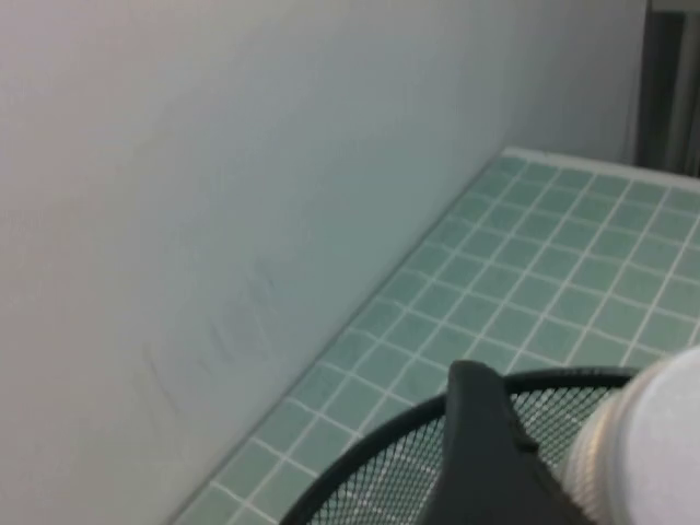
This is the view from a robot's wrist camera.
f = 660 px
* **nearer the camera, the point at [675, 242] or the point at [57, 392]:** The point at [57, 392]
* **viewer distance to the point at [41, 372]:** 41.0 cm
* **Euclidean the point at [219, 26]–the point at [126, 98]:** 8.4 cm
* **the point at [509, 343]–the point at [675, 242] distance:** 20.5 cm
